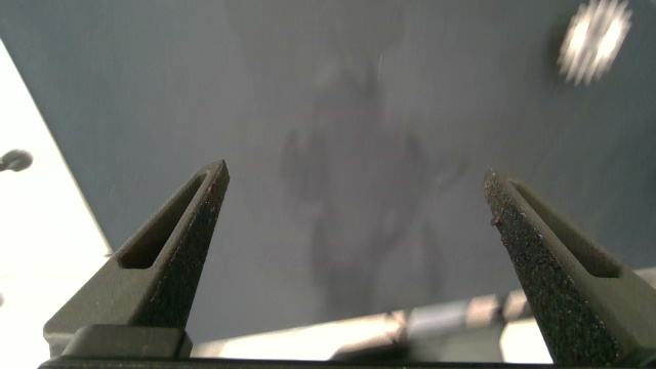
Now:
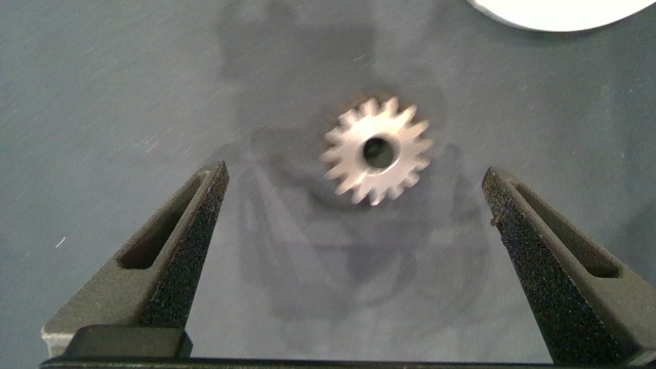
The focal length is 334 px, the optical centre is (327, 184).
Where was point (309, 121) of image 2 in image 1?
[544, 23]
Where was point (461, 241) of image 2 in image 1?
[605, 131]
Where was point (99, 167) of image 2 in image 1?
[424, 21]
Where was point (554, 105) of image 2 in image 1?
out of view
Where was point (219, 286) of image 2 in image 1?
[447, 119]
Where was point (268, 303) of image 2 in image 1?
[468, 142]
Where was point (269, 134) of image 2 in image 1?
[519, 25]
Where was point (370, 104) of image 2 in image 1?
[600, 6]
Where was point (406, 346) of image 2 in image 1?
hidden
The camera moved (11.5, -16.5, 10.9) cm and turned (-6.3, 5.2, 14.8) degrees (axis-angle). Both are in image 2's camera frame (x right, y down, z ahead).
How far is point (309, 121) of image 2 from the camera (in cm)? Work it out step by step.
Same point in image 1: (544, 23)
Lens distortion: small
With the camera's turn undone = (544, 23) rotated by (6.3, -5.2, -14.8) degrees = (464, -64)
Disparity in y = -64 - 121 = -185 px
Pixels from centre = -64 - 184 = -248 px
Depth = (focal length · move down - pixels from centre · move ahead) / disparity = (334 · (-16.5) - (-248) · 10.9) / (-185) = (-5511 - (-2703.2)) / (-185) = -2807.8 / (-185) = 15.2 cm
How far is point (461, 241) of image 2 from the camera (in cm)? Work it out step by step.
Same point in image 1: (605, 131)
Lens distortion: small
With the camera's turn undone = (605, 131) rotated by (6.3, -5.2, -14.8) degrees = (540, 34)
Disparity in y = 34 - 241 = -207 px
Pixels from centre = 34 - 184 = -150 px
Depth = (focal length · move down - pixels from centre · move ahead) / disparity = (334 · (-16.5) - (-150) · 10.9) / (-207) = (-5511 - (-1635)) / (-207) = -3876 / (-207) = 18.7 cm
